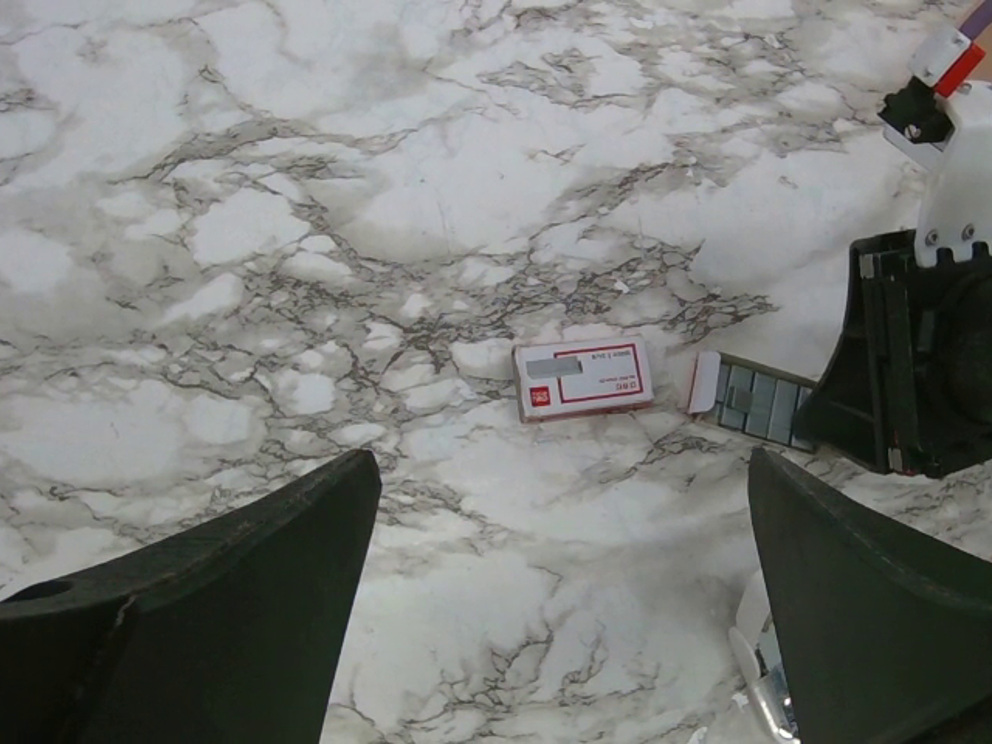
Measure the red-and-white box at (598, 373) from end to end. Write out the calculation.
Physical size ≈ 6.8 cm
Edges: (517, 384), (648, 367)
Size in the image = sqrt((648 - 517)^2 + (384 - 367)^2) = 132 px
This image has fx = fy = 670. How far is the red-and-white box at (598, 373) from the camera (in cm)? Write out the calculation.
Depth = focal length * physical size / size in the image = 670 * 6.8 / 132 = 34.5 cm
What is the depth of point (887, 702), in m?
0.08
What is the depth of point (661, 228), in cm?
38.8
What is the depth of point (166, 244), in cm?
34.2
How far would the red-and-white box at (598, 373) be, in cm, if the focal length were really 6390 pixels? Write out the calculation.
Depth = focal length * physical size / size in the image = 6390 * 6.8 / 132 = 329.2 cm
